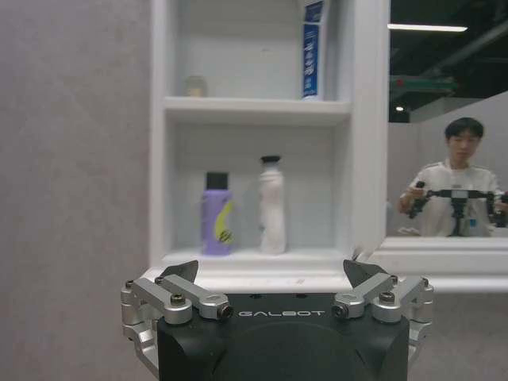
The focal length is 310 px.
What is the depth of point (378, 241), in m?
0.439
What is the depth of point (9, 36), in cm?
52.3
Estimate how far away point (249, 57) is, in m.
0.529
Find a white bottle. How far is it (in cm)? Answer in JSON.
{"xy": [272, 221], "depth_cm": 47.4}
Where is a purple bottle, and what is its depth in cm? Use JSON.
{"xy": [216, 202], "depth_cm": 45.9}
